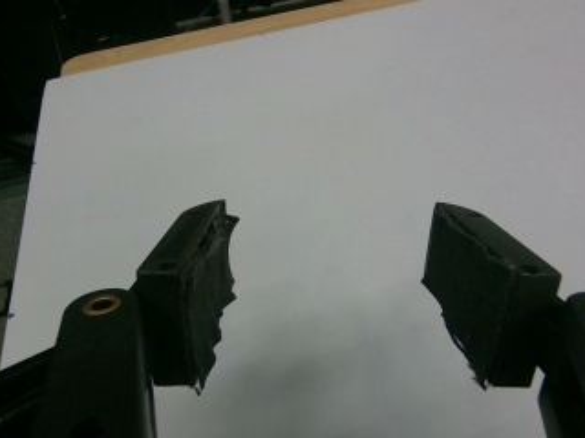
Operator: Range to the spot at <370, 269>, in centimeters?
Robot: 19.0 centimeters
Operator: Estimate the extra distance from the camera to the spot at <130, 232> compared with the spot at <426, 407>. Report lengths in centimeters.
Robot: 7.1 centimeters
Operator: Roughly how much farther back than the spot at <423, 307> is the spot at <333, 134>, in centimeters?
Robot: 9.2 centimeters
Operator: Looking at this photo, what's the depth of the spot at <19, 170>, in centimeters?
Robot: 123.1 centimeters
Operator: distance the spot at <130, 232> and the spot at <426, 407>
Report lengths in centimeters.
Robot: 16.8 centimeters
